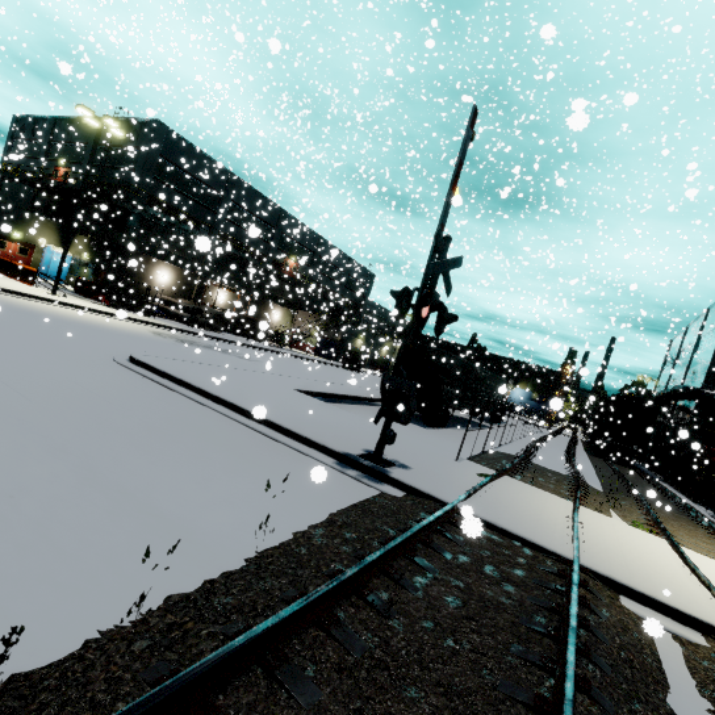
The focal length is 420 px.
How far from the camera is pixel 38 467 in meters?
5.05

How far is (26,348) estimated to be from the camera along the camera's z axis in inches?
424

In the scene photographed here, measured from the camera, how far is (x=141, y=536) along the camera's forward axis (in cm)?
426

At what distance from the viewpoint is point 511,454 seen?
1739 cm

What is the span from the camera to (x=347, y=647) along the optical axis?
341 centimetres

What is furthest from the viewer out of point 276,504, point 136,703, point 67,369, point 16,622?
point 67,369

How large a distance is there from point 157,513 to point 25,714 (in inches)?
102

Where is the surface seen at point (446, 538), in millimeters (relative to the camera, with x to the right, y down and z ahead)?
(1377, 2804, 6372)

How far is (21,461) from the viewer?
5059mm

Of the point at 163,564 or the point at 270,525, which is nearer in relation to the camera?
the point at 163,564

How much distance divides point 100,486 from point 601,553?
8.25 m

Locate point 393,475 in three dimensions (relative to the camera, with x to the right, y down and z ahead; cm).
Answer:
(74, 240, 843)

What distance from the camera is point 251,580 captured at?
4019 millimetres

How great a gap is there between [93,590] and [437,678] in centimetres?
288

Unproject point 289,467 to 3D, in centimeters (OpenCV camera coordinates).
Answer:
(-127, 208, 787)

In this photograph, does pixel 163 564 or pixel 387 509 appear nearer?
pixel 163 564

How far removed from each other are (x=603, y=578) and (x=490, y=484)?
4031mm

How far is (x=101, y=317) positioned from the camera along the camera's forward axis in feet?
75.2

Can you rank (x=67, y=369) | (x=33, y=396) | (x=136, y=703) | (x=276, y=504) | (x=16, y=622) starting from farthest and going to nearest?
1. (x=67, y=369)
2. (x=33, y=396)
3. (x=276, y=504)
4. (x=16, y=622)
5. (x=136, y=703)

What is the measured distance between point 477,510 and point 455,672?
176 inches

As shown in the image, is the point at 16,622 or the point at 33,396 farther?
the point at 33,396

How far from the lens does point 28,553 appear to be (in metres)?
3.56

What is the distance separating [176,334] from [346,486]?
22.0m
